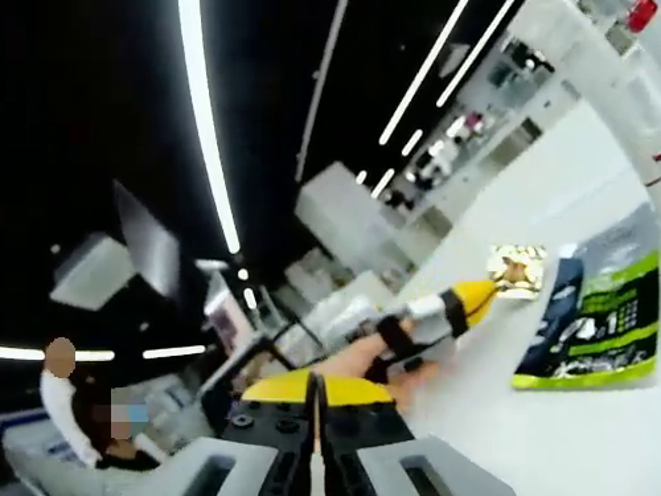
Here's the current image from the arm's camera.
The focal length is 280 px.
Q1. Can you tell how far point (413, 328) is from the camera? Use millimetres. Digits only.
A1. 238

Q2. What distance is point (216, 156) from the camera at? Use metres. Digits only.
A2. 2.51

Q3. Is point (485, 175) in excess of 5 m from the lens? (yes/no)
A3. no

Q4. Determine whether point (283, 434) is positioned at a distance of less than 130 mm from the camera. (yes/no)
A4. yes

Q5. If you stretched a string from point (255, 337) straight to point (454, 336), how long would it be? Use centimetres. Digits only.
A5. 69

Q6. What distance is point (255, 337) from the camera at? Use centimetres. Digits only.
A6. 80

